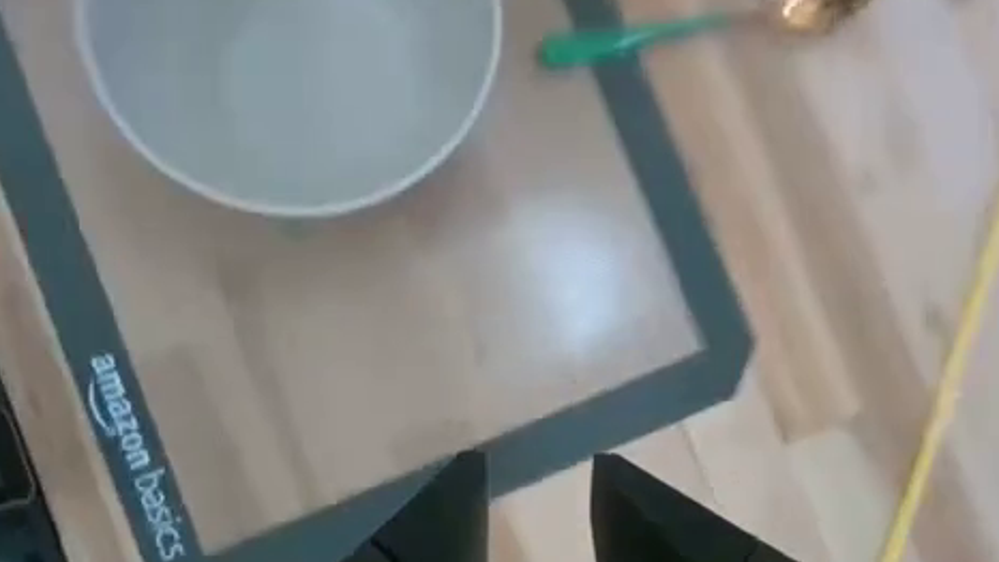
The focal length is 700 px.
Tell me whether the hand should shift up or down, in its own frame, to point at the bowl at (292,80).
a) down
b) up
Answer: b
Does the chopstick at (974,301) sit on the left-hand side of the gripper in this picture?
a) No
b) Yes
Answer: a
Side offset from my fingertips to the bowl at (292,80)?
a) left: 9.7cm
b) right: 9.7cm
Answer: a
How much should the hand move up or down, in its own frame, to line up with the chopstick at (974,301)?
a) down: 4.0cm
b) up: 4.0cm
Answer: a
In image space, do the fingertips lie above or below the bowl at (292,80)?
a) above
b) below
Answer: b
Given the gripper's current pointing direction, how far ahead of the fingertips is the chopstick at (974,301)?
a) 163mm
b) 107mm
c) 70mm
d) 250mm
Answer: d
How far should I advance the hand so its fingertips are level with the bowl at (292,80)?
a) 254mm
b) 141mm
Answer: a
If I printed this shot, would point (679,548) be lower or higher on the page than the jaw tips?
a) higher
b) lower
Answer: b
